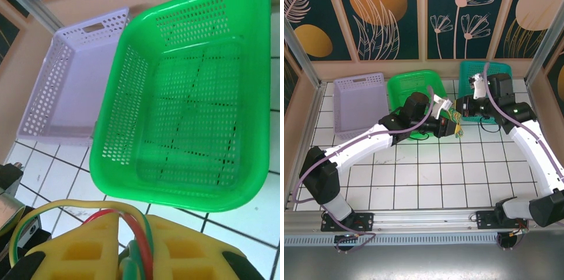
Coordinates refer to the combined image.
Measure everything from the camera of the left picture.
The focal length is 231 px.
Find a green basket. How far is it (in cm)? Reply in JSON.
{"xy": [186, 116], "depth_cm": 43.8}
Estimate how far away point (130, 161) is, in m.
0.45
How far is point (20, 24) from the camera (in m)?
0.73
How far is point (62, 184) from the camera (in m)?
0.55
